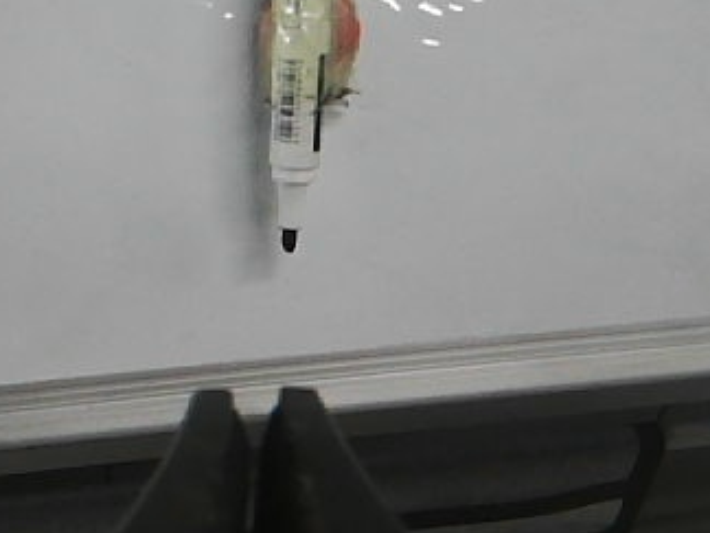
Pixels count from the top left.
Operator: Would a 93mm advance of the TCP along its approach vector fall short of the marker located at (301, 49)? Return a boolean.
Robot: True
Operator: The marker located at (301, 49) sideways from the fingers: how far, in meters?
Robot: 0.016m right.
